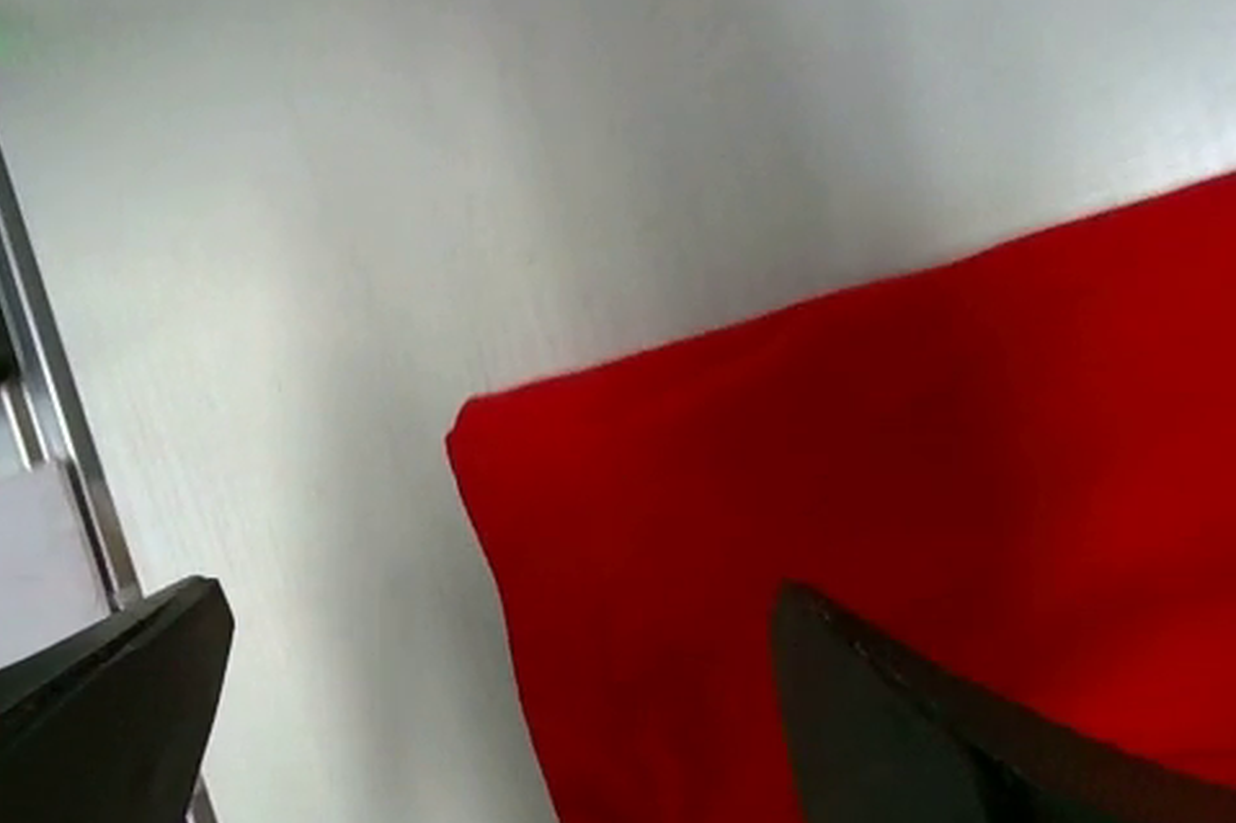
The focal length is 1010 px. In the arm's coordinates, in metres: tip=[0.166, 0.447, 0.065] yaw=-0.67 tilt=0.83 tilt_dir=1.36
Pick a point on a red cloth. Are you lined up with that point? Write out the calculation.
Red cloth: at (1064, 455)
Spot straight below the gripper: (620, 540)
Offset right in the picture ≈ 0.074 m
Offset up in the picture ≈ 0.021 m
Picture right, in the arm's axes = (cos(yaw), sin(yaw)) = (cos(-0.67), sin(-0.67)) = (0.784, -0.621)
Picture up, in the arm's axes = (-sin(yaw), cos(yaw)) = (0.621, 0.784)
Move = offset right * picture right + offset up * picture up = 0.074 * (0.784, -0.621) + 0.021 * (0.621, 0.784) = (0.071, -0.029) m
Goal = tip + move = (0.166, 0.447) + (0.071, -0.029) = (0.237, 0.418) m
Distance to move = sqrt(0.071^2 + (-0.029)^2) = 0.077 m
Lined up (within 0.02 m)? 0.077 >= 0.02, so no
